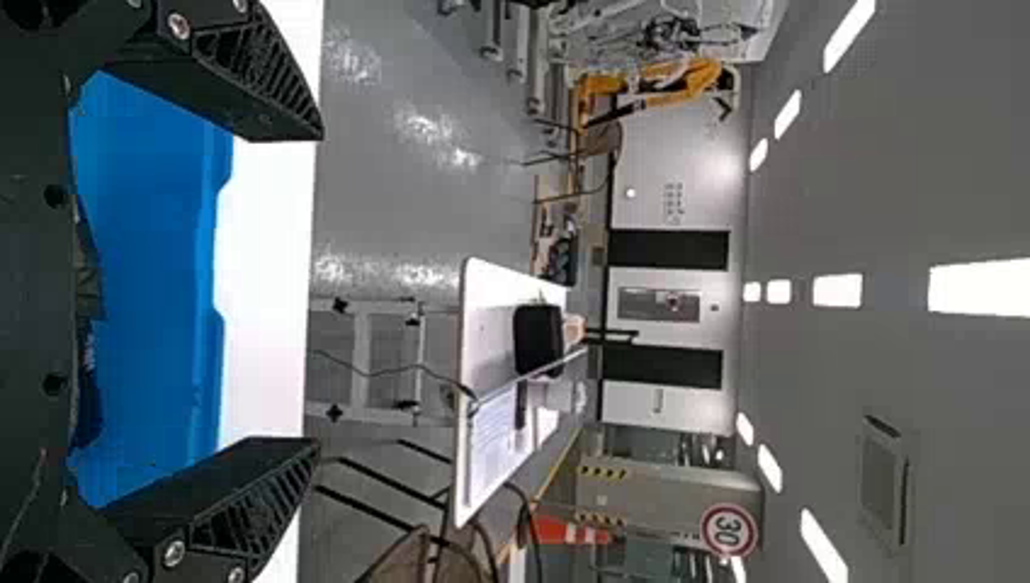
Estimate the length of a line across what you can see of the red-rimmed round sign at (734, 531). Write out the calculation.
True size ≈ 43.2 cm
Edges: (703, 531), (756, 531)
Size in the image = 756 − 703 = 53 px
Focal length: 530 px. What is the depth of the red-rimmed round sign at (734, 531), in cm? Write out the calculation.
Distance from the camera = focal length × true size / size in the image = 530 × 43.2 / 53 = 432.0 cm
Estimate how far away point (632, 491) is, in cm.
753.5
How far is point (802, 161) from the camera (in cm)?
616.6
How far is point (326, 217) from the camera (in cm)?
183.2
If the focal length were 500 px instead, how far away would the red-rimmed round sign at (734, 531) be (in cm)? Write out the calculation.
Distance from the camera = focal length × true size / size in the image = 500 × 43.2 / 53 = 407.5 cm
